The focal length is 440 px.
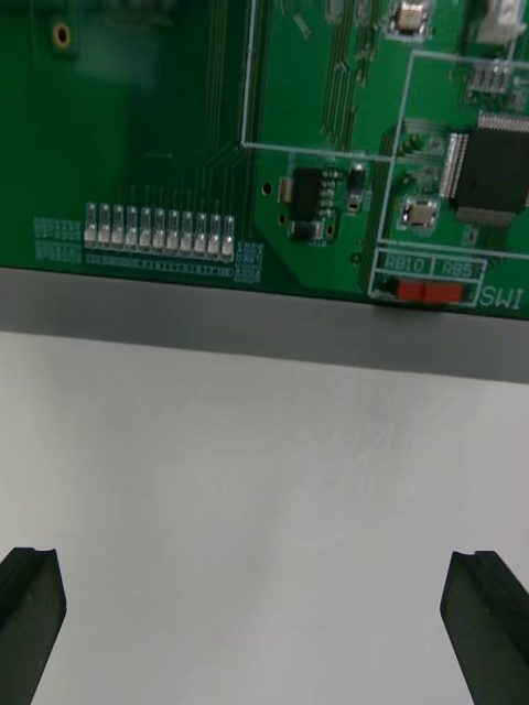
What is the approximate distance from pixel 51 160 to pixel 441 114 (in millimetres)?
54

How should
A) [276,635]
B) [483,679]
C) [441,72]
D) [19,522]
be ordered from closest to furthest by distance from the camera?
1. [441,72]
2. [483,679]
3. [19,522]
4. [276,635]

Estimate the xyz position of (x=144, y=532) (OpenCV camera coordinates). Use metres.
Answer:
(-0.063, 0.100, 0.241)

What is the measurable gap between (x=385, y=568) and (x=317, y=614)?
2.01 inches

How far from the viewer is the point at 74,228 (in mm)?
63

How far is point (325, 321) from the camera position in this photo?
0.067m

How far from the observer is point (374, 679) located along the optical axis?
0.273 m

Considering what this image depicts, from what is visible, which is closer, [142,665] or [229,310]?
[229,310]

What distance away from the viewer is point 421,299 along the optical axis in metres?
0.065

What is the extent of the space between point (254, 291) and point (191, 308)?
10 mm

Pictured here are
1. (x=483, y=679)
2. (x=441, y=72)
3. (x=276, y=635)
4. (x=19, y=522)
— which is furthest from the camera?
(x=276, y=635)

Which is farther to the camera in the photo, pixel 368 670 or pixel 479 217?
pixel 368 670

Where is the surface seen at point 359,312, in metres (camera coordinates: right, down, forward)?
(0.015, -0.006, 0.066)

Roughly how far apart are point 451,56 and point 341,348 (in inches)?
1.62

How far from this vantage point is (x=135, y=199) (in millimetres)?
62

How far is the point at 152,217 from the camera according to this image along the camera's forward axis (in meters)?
0.063

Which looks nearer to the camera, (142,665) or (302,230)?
(302,230)

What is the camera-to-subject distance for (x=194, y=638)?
0.267m

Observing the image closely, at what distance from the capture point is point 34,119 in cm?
5.8

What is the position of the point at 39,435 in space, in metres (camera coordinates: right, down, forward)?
(-0.113, 0.042, 0.222)

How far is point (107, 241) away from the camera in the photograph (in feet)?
0.208
